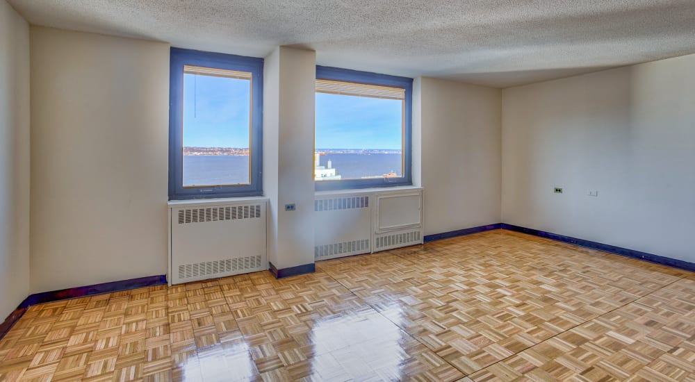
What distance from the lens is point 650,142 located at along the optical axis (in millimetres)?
4422

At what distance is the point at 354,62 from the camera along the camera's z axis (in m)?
4.41

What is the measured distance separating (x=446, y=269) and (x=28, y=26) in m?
4.68

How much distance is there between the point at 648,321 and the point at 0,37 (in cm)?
536

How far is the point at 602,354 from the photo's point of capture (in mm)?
2354

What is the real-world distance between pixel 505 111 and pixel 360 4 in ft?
14.5

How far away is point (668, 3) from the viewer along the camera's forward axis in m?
2.62

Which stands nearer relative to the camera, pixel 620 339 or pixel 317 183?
pixel 620 339

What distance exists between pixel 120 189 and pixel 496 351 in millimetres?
3569

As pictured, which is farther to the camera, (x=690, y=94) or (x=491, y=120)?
(x=491, y=120)

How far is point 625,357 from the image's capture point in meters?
2.32

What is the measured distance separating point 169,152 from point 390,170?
9.79 feet

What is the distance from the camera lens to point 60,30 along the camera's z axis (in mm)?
3164

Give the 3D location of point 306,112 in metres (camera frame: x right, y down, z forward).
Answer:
(-0.46, -0.88, 3.95)

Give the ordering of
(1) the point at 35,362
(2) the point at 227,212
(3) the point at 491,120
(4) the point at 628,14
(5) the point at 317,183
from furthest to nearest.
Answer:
(3) the point at 491,120 → (5) the point at 317,183 → (2) the point at 227,212 → (4) the point at 628,14 → (1) the point at 35,362

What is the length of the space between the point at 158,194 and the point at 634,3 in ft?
14.6

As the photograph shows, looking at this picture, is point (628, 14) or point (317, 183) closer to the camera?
point (628, 14)

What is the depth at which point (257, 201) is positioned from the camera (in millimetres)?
3988

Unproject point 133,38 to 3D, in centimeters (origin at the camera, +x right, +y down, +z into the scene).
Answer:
(-208, -148, 343)

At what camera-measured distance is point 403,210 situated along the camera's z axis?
5.04 metres

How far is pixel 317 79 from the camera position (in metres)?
4.54

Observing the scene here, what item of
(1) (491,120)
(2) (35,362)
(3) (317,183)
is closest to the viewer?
(2) (35,362)

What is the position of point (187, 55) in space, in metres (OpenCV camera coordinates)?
(-1.73, -1.47, 3.83)
